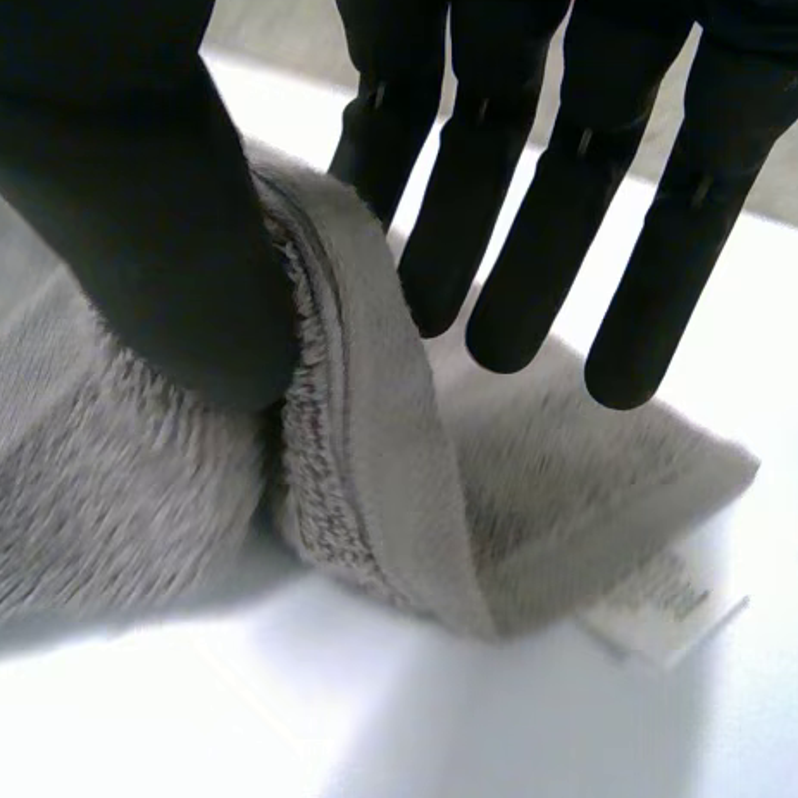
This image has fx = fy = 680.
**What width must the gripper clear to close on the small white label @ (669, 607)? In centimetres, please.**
2.2

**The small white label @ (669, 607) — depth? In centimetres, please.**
17.2

